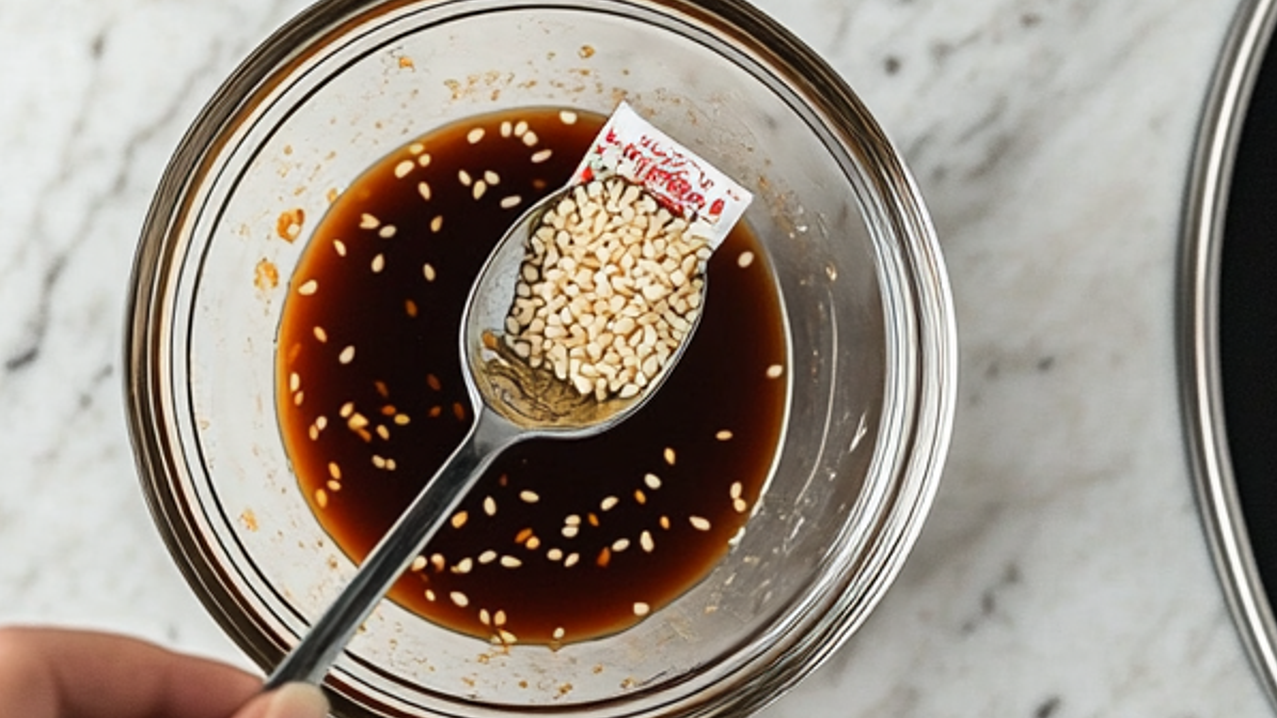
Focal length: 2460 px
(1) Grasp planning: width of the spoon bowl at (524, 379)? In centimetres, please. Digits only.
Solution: 3
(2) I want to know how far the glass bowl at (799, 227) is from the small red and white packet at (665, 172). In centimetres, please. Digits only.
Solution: 2
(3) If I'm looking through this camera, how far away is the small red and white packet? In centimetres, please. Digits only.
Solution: 36
